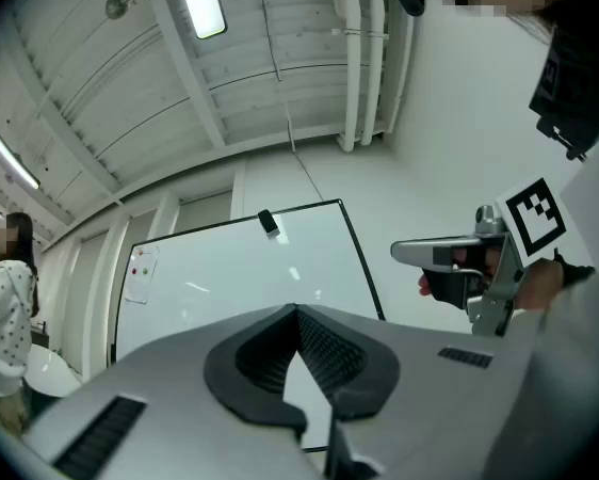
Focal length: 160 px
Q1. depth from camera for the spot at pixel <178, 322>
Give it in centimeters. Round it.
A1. Maybe 52cm.

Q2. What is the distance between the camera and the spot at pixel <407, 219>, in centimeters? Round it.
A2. 100cm.

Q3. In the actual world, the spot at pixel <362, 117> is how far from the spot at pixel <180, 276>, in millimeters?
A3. I get 1925mm.

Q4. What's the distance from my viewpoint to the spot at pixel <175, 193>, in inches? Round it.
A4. Its depth is about 57in.

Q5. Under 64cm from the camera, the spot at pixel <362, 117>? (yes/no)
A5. no

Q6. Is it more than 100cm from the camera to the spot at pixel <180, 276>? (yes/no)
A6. no

